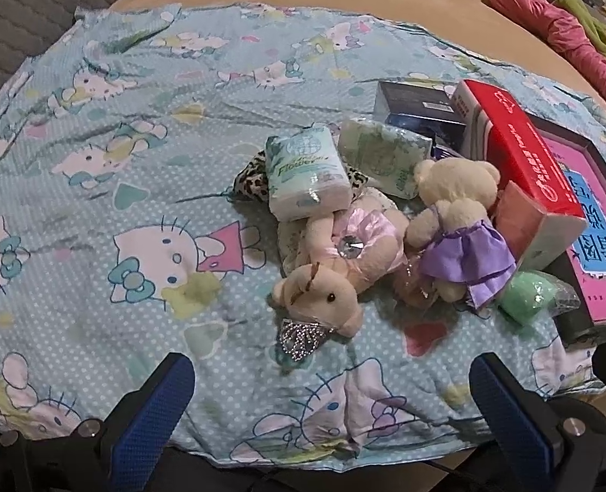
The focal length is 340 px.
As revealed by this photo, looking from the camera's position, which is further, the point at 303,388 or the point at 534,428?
the point at 303,388

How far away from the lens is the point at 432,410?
20.3cm

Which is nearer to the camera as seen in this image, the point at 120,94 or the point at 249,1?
the point at 120,94

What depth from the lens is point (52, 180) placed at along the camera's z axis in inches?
10.04

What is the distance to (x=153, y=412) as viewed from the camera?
3.22 inches

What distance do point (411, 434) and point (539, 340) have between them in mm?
136

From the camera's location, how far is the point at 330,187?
0.211 meters

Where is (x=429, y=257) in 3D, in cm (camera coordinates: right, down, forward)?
(7.9, 0.7, 19.9)

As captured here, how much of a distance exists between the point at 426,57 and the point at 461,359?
1.626ft

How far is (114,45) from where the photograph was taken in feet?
1.247

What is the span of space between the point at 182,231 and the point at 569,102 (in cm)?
79.1

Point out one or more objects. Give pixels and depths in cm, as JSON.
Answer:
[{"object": "rabbit plush", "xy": [332, 260], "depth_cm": 20.8}]

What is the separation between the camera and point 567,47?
0.679m

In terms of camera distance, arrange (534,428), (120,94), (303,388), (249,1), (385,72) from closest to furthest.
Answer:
(534,428)
(303,388)
(120,94)
(385,72)
(249,1)

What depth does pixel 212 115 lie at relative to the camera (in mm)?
332

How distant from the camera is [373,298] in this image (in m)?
0.229

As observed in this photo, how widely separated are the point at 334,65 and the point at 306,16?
194 millimetres

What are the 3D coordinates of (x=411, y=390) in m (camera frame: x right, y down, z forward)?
(0.072, 0.098, 0.204)
